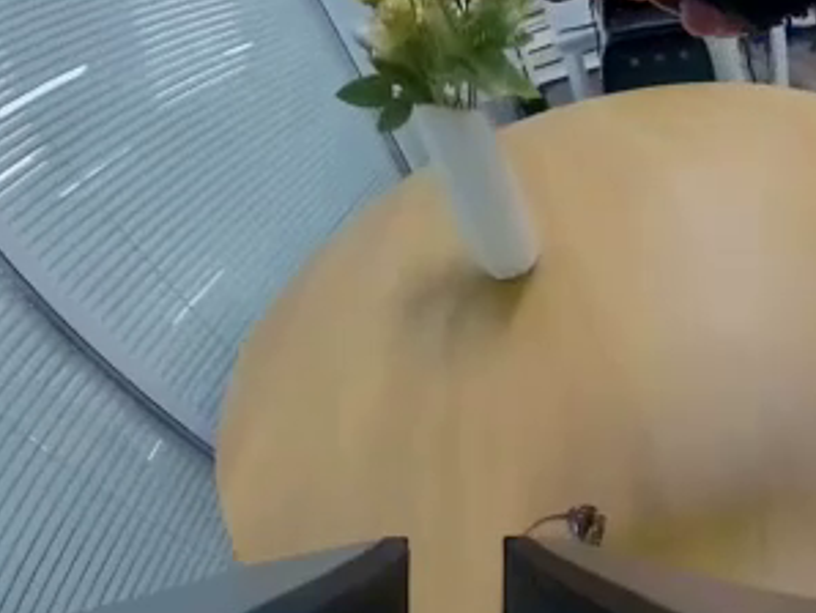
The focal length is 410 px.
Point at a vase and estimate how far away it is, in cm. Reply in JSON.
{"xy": [461, 140], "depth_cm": 33.3}
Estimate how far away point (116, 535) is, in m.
0.498
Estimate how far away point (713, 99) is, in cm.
55.3
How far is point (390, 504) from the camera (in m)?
0.294
